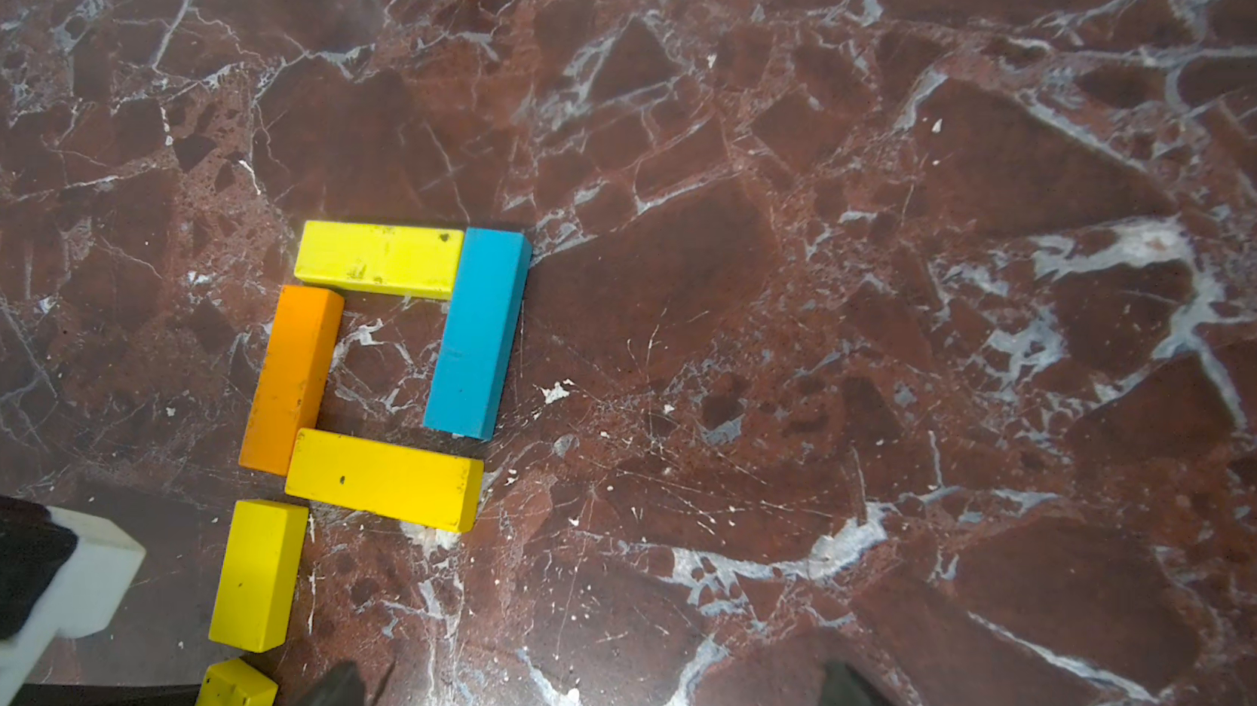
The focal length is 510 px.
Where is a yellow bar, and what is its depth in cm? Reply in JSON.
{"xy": [380, 260], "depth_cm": 25.0}
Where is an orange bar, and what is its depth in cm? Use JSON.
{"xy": [291, 380], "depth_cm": 25.0}
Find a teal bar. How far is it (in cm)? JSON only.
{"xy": [477, 334], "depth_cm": 23.2}
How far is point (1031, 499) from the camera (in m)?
0.19
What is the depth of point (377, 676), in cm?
23.2
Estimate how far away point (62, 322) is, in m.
0.31
